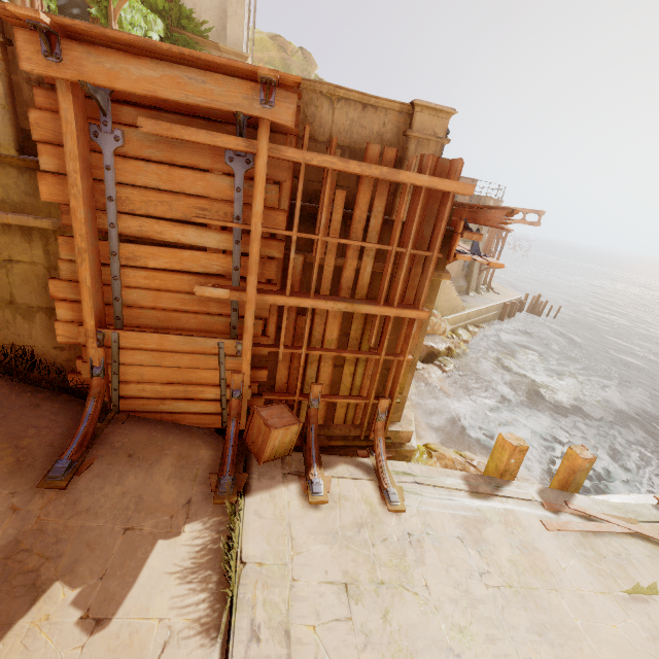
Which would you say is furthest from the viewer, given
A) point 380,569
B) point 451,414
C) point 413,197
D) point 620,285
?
point 620,285

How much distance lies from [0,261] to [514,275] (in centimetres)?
6782

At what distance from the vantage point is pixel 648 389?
19953 millimetres

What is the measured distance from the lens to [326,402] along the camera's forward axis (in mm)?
5852

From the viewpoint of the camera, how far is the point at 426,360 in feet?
51.3

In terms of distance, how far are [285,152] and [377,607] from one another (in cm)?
533

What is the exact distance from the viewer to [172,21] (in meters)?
12.3

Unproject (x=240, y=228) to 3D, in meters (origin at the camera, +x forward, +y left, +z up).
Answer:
(4.43, 1.20, 1.36)

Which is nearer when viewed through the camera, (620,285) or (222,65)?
(222,65)

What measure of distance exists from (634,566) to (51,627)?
8376mm

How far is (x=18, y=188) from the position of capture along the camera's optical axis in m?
4.00

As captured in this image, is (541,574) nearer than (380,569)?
No

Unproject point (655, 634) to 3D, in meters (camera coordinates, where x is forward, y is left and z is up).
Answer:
(4.59, -4.54, -4.26)

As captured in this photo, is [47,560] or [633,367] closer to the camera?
[47,560]

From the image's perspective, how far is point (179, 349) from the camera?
15.4 ft

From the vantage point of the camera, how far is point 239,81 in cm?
346

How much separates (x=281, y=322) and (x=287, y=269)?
84cm

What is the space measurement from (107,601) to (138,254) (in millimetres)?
3740

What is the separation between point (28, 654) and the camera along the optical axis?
251 cm

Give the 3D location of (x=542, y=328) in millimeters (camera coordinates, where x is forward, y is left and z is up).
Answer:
(28906, -18654, 45)

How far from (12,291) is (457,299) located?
18696 mm

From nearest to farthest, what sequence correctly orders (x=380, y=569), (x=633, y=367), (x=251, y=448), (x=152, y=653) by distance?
(x=152, y=653) → (x=380, y=569) → (x=251, y=448) → (x=633, y=367)

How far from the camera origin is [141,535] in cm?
357
